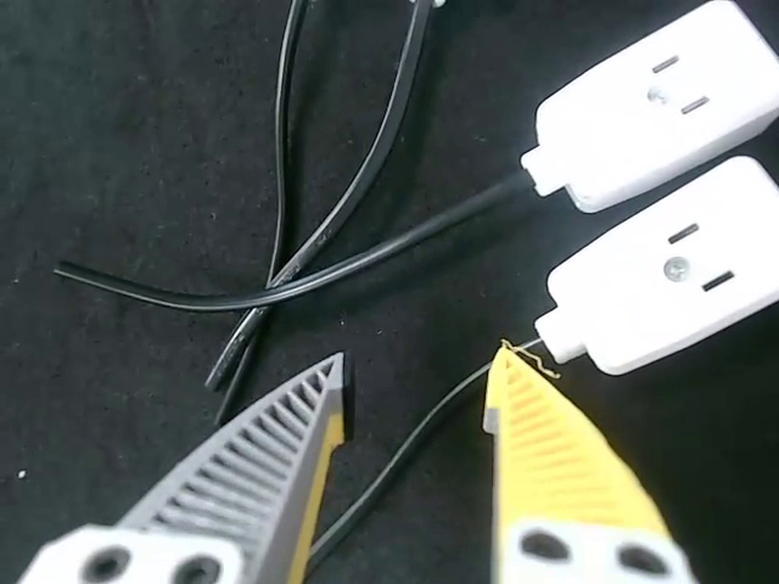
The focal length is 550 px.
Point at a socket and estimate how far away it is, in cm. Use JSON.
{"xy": [663, 286], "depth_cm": 12.0}
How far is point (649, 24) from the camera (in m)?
0.15
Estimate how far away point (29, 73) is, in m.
0.21
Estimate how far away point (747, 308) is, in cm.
11.5
